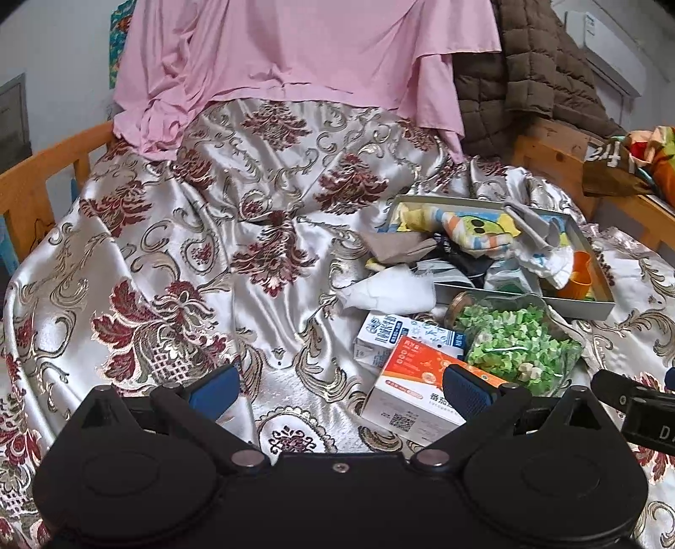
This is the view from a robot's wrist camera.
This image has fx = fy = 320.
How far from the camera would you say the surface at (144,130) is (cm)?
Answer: Approximately 59.1cm.
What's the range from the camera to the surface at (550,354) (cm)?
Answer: Approximately 26.9cm.
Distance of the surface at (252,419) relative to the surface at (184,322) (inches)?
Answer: Approximately 4.9in.
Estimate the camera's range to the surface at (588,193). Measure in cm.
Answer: Approximately 51.1cm.
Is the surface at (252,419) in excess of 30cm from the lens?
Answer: No.
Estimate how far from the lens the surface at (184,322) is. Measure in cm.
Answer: Approximately 28.1cm.
